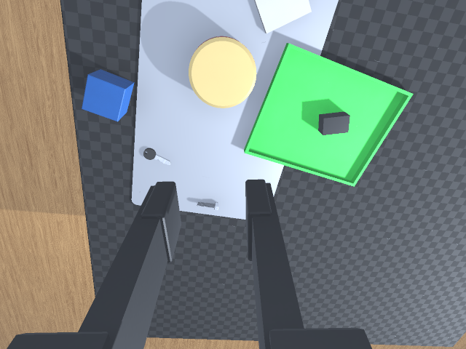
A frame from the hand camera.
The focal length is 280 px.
Prompt: The block located at (333, 123) left of the gripper? Return JSON.
Response: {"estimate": false}

Prompt: Determine the left-right offset of the tray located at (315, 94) from the fingertips. Give it in m. Return JSON. Use signs: + is right.
Response: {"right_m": 0.126}

Prompt: if the hand moves 0.6 m straight ahead, does it still fall short of the bolt
Return JSON.
Response: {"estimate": false}

Prompt: What is the separation between the fingertips and the can in m? Return JSON.
Response: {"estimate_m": 0.271}

Prompt: tool tip to the block located at (107, 94), distance please
Give it in m. Return JSON.
Response: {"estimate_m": 0.294}

Prompt: In this picture, how far from the camera is the block located at (333, 123) in m? Return JSON.
Response: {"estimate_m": 0.399}

